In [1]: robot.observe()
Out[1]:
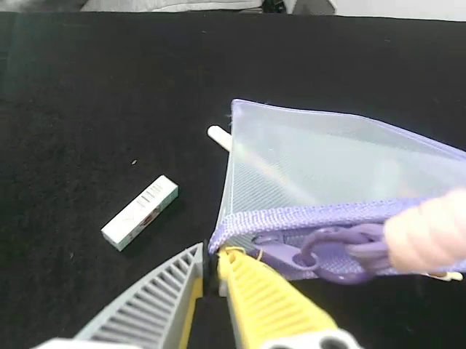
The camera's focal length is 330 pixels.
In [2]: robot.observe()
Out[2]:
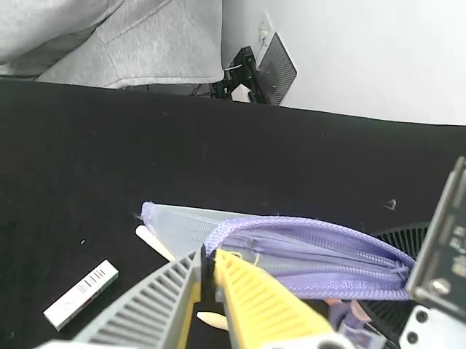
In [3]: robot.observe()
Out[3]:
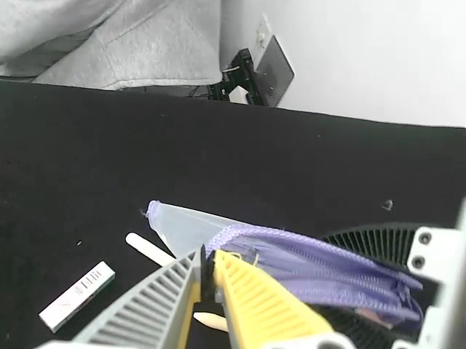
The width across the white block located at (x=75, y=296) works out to two centimetres.
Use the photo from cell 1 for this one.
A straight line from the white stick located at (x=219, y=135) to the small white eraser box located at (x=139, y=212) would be ten centimetres long.
